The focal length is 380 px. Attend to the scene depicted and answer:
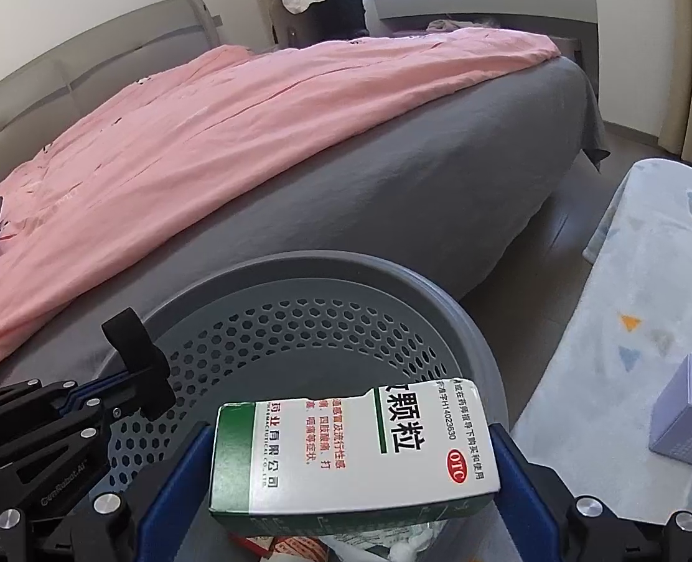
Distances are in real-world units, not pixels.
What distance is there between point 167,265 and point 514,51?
2.622 feet

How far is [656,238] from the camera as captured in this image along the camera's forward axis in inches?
9.55

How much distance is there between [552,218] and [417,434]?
1182mm

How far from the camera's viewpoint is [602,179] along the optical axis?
118.3cm

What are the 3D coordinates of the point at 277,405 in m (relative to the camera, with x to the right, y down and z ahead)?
(-0.020, 0.036, 0.108)

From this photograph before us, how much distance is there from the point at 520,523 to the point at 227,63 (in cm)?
189.2

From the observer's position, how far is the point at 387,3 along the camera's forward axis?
2050 millimetres

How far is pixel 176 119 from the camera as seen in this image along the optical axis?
1.636 feet

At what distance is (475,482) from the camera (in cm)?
8.5

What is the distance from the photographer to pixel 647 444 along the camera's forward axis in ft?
0.44

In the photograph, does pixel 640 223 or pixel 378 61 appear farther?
pixel 378 61

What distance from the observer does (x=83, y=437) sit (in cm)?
11.1

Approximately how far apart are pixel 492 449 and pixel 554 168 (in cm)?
81.0

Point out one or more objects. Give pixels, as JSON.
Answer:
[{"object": "pale blue blanket", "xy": [691, 283]}]

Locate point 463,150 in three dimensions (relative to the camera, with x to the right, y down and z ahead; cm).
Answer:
(15.3, -17.4, 46.7)

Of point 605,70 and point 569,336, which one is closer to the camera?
point 569,336

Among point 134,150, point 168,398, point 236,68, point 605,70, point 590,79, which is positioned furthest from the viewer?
point 590,79

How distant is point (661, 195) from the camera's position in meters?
0.29
